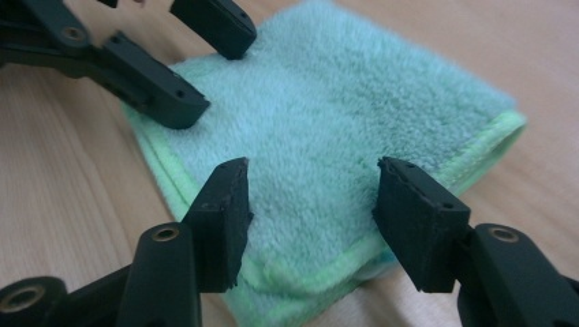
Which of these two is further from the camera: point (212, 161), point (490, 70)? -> point (490, 70)
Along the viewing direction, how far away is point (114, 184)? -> 5.3 inches
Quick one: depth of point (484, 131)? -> 3.9 inches
